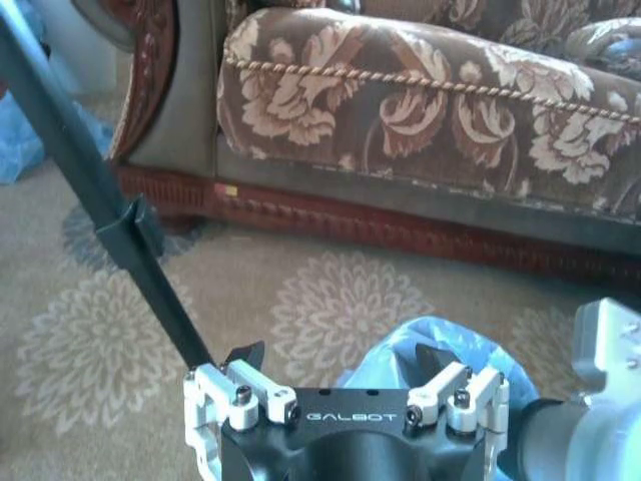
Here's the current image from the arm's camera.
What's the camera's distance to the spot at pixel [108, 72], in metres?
The depth is 1.313m.
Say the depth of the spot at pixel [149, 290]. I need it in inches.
The spot at pixel [149, 290] sits about 10.4in away.
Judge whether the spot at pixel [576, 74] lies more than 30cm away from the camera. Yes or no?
yes
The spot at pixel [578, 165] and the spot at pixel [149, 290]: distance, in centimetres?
Roughly 83.6cm in a straight line.
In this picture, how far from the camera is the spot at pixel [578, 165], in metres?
Estimated at 0.705m.
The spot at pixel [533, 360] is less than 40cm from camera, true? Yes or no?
no
